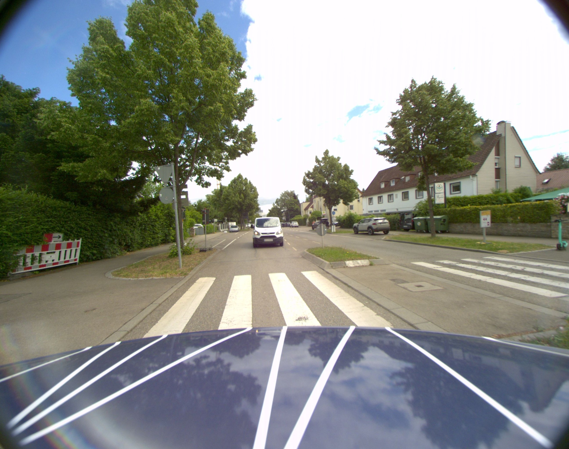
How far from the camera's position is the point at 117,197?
379 inches

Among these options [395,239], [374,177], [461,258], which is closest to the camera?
[461,258]

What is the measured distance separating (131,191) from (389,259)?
12.3 metres

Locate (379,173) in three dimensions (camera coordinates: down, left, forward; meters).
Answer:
(-11.52, -20.38, 43.51)

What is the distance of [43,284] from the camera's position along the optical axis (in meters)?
5.93

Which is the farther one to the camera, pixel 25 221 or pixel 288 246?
pixel 288 246

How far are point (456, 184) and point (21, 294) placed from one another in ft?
118

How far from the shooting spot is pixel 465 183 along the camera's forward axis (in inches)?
961

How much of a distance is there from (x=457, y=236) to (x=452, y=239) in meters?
2.68

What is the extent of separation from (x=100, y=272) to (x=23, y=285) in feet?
5.65

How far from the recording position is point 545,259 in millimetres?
6913

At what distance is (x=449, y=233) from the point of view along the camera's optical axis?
15724mm

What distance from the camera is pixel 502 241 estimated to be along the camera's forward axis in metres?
10.8

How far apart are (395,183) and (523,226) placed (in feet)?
83.3

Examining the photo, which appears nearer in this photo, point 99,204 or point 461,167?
point 99,204

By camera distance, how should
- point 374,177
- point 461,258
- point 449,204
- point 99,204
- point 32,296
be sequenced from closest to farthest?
point 32,296 → point 461,258 → point 99,204 → point 449,204 → point 374,177

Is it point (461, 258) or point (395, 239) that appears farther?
point (395, 239)

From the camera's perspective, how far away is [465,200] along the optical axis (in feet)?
61.2

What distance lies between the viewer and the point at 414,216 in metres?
19.4

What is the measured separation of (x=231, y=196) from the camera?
1702 inches

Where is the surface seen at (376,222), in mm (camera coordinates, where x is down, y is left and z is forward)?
(-360, -8153, 17951)

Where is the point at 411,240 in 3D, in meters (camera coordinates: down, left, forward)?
(0.91, -8.19, 13.03)

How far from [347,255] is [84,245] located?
10.6 m
